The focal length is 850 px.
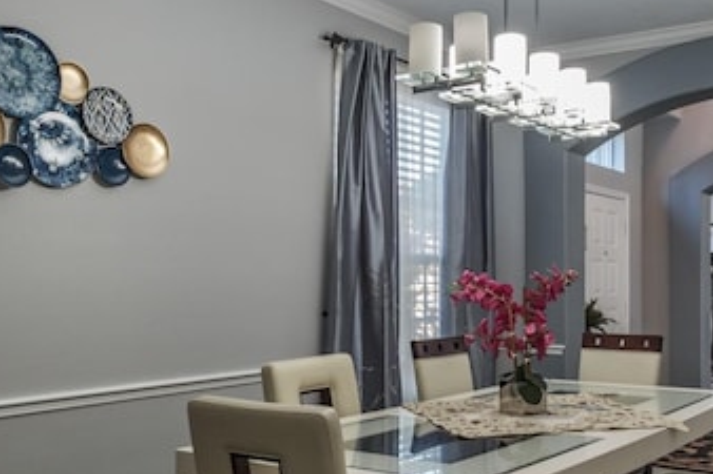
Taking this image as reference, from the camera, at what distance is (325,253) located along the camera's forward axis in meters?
4.53

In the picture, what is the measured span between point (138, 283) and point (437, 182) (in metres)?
2.15

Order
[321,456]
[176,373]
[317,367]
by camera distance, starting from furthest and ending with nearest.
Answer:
1. [176,373]
2. [317,367]
3. [321,456]

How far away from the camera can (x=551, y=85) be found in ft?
10.2

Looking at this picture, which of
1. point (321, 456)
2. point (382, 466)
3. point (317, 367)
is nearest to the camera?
point (321, 456)

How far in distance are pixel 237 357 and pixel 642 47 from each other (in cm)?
315

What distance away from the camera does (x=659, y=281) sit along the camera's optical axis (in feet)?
28.2

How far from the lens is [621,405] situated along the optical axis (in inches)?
127

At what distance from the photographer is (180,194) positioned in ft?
12.7

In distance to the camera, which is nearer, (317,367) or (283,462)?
(283,462)

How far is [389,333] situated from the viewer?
4631 mm

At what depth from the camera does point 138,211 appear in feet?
12.2

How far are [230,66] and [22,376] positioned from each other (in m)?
1.66

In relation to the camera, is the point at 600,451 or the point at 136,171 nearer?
the point at 600,451

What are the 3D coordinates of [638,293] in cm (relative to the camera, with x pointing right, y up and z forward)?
(291, -59, 846)

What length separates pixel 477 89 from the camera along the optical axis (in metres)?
3.01

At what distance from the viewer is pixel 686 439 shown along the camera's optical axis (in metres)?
2.86

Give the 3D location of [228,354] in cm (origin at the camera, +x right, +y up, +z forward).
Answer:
(-58, -55, 408)

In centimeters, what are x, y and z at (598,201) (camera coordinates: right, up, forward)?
(228, 34, 781)

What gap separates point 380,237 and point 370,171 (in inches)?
14.0

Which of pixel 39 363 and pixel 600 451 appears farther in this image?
pixel 39 363

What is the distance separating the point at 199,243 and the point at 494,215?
238 centimetres

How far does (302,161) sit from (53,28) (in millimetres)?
1365
